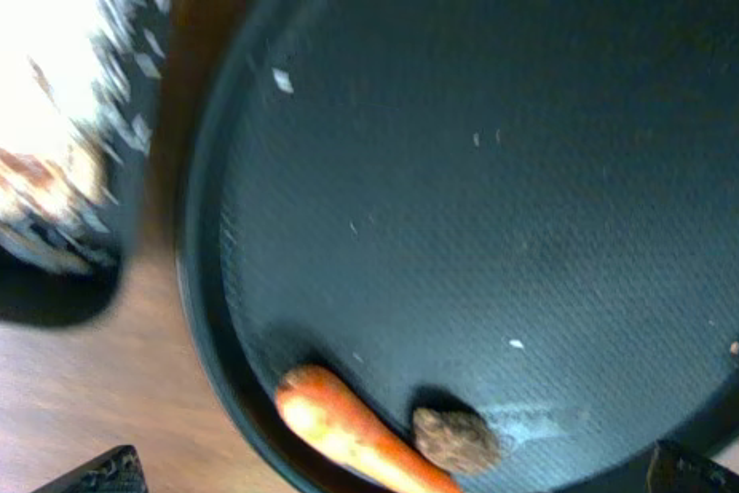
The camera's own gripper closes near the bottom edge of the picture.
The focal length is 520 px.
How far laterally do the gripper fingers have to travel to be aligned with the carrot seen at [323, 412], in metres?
0.04 metres to the left

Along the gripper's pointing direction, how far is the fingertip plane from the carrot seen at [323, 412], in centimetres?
about 12 centimetres

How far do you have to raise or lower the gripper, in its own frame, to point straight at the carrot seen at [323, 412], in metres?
0.09 metres down

